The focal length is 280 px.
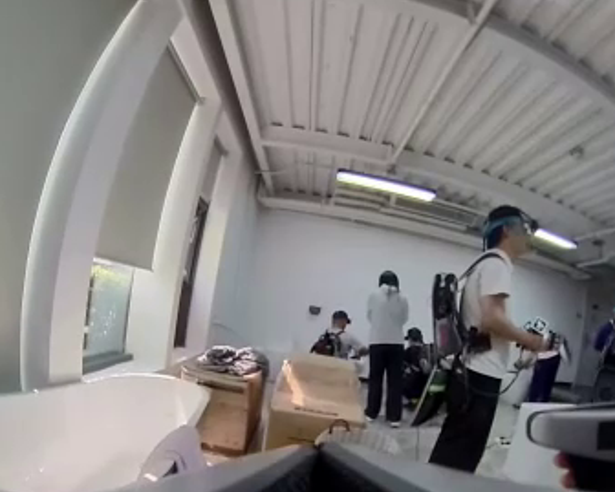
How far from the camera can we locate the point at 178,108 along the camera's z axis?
73.33 inches

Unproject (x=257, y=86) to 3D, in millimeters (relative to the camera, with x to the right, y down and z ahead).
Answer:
(-434, -1417, 2369)

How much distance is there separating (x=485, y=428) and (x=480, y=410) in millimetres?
111

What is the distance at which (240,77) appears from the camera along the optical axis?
202.2 cm

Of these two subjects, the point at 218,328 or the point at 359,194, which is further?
the point at 359,194

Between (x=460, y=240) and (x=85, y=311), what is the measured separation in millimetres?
4377

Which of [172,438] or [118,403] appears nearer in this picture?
[172,438]

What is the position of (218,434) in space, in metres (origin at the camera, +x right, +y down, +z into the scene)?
(-0.550, 1.106, 1.357)

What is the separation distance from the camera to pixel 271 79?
2.271 meters

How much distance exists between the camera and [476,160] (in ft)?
8.881

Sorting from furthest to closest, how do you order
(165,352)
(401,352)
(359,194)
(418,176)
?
(359,194) → (418,176) → (401,352) → (165,352)

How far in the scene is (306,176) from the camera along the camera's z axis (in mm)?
3805

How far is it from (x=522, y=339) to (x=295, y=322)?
3098 mm

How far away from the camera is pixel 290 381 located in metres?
1.628

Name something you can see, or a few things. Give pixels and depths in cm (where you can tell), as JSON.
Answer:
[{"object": "cloth", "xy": [171, 452], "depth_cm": 52.2}, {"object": "tub", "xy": [41, 438]}]

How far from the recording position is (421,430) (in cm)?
206.7

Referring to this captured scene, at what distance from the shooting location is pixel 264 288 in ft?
12.903

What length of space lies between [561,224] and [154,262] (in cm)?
467.9
